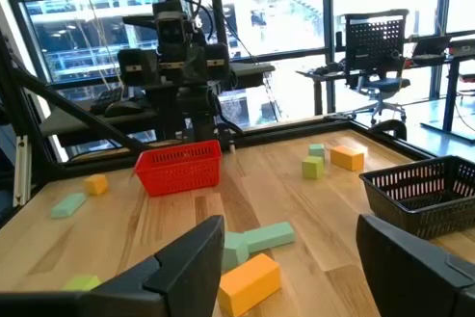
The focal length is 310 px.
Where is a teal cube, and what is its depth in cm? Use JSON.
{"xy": [315, 148], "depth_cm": 63.8}
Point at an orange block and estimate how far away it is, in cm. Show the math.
Location: (251, 280)
Edges: (237, 267), (260, 301)
Span in pixels = √((260 − 237)² + (301 − 267)²) = 41 px
Real span ≈ 4.0 cm
Depth = focal length × real span ÷ span in pixels = 310 × 4.0 ÷ 41 = 30.2 cm
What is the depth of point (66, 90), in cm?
327.8
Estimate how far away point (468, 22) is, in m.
3.858
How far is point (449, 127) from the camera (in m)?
3.317
